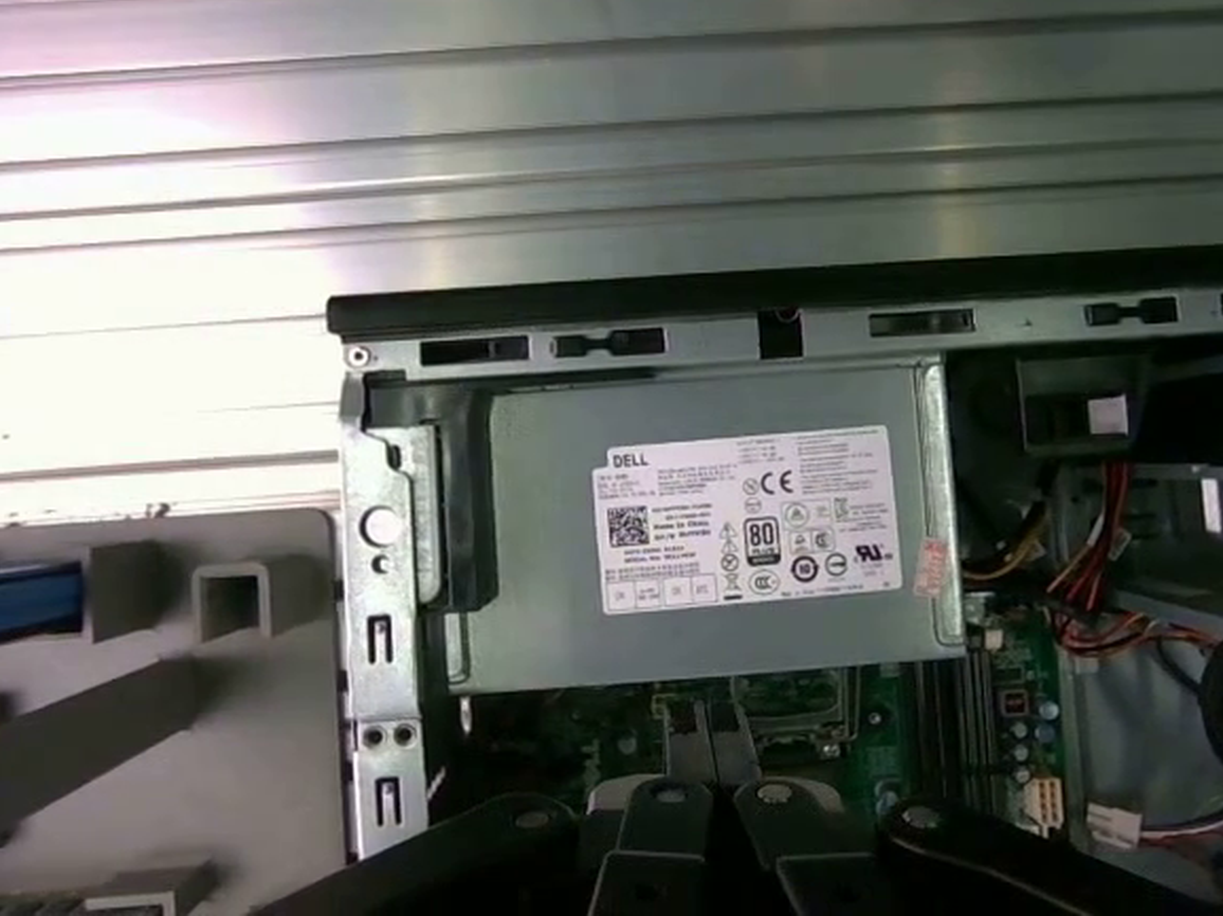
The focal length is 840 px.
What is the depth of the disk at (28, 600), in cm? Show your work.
Actual span ~ 2.5 cm
Edges: (26, 568), (32, 635)
Span in the image = sqrt((32 - 26)**2 + (635 - 568)**2) = 67 px
Depth = focal length * actual span / span in the image = 840 * 2.5 / 67 = 31.3 cm
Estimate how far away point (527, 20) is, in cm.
38.5
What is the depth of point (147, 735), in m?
0.326
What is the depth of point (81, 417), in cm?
37.1
